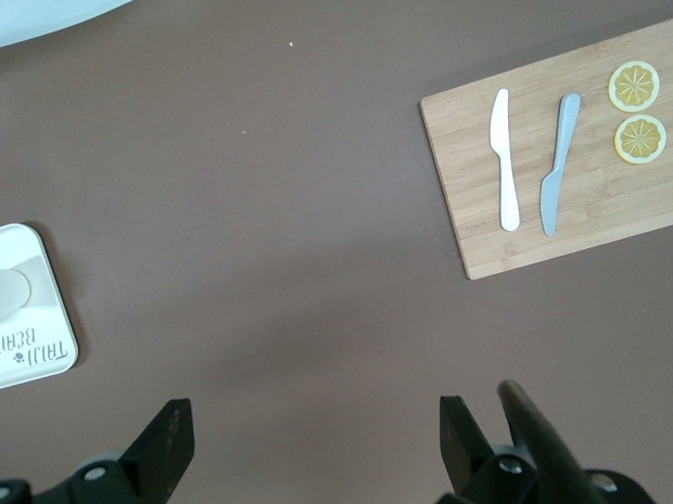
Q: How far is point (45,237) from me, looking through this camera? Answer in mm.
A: 592 millimetres
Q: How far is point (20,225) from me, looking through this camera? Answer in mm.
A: 584 millimetres
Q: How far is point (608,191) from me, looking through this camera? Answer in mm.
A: 511 millimetres
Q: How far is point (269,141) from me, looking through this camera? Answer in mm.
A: 550 millimetres
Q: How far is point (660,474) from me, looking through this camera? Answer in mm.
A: 555 millimetres
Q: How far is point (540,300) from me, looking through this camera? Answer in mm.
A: 543 millimetres
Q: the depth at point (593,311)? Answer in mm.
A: 539 millimetres
